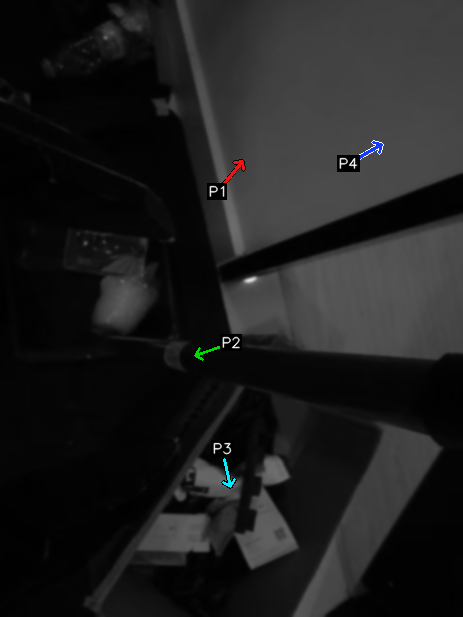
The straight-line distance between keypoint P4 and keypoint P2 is 308 millimetres.
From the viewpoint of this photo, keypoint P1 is 599 millimetres away.
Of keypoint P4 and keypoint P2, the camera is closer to keypoint P2.
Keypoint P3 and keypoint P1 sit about 503 millimetres from each other.
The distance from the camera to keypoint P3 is 615 millimetres.
